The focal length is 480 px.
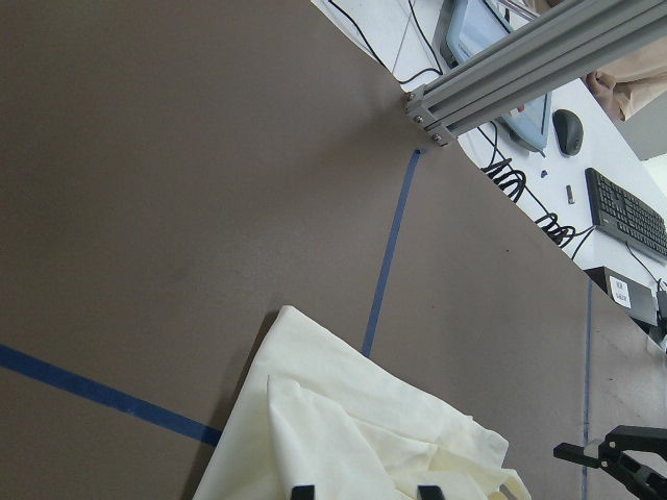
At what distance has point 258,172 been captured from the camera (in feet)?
1.288

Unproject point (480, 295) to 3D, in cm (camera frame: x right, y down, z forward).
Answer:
(16.8, 4.9, 55.4)

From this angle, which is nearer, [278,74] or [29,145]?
[29,145]

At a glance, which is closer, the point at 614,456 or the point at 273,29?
the point at 614,456

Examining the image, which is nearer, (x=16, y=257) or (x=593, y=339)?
(x=16, y=257)

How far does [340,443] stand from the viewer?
0.324m

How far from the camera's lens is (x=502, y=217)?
0.626 meters

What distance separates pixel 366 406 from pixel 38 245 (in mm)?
270

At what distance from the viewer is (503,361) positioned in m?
0.555

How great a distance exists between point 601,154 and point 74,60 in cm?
125.1

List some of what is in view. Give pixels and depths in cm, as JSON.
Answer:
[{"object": "aluminium post", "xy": [500, 64], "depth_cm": 45.1}]

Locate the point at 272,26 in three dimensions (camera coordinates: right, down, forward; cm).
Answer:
(-5.6, -20.5, 43.9)

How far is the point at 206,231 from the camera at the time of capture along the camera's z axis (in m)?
0.350

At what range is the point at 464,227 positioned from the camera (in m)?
0.563

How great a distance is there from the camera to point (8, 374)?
0.838 feet

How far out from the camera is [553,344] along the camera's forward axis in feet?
2.087

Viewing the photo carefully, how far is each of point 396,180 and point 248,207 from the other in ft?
0.609

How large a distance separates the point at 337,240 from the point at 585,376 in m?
0.461
